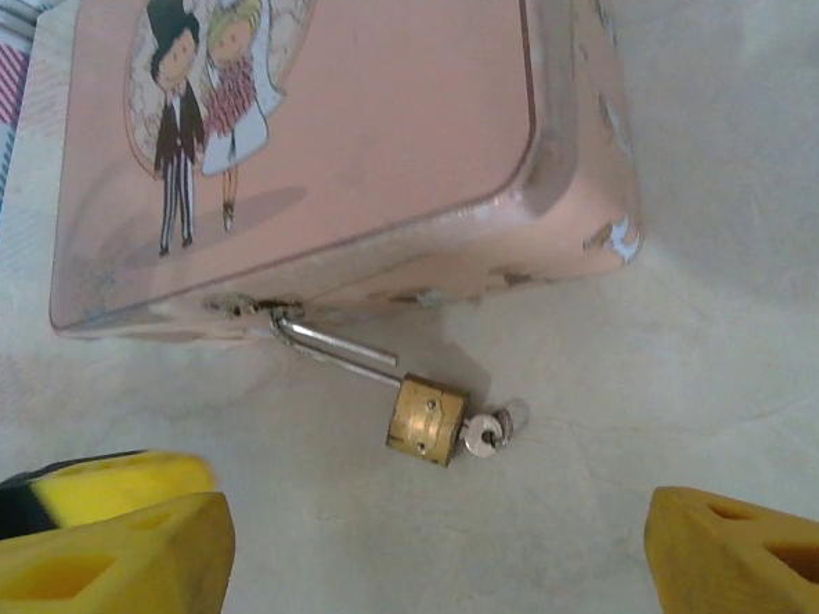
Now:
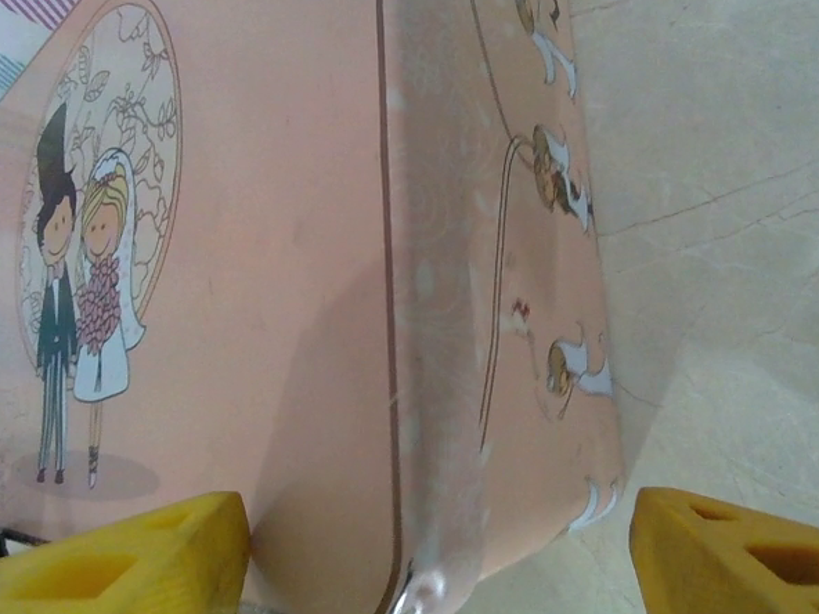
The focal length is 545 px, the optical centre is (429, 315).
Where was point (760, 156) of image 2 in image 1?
out of view
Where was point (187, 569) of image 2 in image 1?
on the gripper
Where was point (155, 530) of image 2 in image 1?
on the gripper
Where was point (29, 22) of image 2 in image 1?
out of view
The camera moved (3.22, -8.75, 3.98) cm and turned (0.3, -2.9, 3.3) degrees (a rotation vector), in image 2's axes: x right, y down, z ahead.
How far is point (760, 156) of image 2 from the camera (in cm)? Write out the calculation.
Match in image 1: out of view, so can't triangulate
Depth by eye ≈ 12.7 cm
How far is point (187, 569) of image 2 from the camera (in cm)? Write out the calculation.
Match in image 1: it moves with the camera, so can't triangulate
Depth by eye ≈ 7.4 cm
